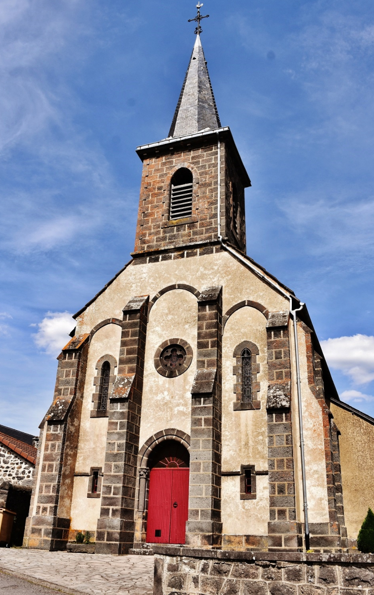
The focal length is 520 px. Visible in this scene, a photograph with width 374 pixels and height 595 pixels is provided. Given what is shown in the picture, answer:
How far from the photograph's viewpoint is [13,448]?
16662 millimetres

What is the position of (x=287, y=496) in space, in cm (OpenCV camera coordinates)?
(226, 449, 1185)

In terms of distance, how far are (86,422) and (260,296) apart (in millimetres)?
6163

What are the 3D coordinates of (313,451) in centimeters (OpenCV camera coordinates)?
(303, 367, 1251)

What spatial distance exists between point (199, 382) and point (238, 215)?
26.2ft

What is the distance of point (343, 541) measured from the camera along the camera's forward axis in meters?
13.0

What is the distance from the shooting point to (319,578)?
540cm

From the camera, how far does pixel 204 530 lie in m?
12.0

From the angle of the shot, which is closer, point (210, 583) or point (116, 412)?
point (210, 583)

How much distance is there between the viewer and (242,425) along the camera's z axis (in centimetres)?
1335

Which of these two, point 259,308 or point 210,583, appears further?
point 259,308

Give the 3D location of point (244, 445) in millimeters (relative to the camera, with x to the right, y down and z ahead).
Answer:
(1452, 3701, 13127)

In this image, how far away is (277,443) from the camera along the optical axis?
12.3 metres

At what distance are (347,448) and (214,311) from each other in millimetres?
5924

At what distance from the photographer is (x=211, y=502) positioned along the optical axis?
1223cm

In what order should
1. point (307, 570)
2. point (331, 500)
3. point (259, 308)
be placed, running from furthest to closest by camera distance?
1. point (259, 308)
2. point (331, 500)
3. point (307, 570)

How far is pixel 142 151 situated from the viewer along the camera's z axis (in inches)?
740

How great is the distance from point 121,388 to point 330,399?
660 centimetres

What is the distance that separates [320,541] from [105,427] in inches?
251

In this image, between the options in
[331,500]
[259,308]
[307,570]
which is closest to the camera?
[307,570]

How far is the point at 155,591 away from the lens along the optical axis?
20.8 feet

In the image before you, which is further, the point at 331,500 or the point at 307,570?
the point at 331,500

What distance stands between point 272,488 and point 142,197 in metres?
10.7
